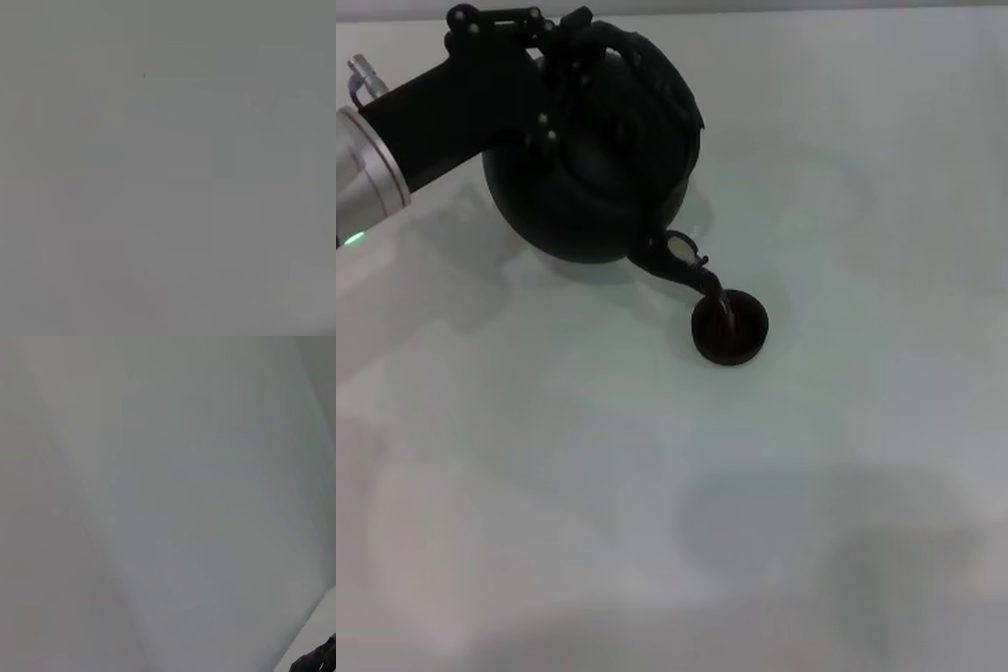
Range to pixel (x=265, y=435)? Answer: 70.0 cm
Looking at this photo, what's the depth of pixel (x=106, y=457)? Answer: 42.5 cm
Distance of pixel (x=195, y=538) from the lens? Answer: 50.7 cm
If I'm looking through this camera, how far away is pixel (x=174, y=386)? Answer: 53.9 cm
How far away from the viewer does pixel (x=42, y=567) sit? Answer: 34.1 cm
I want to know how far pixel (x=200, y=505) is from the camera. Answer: 52.9 cm
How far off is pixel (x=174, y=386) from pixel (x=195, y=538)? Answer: 19.3 cm
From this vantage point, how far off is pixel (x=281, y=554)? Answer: 65.4 cm
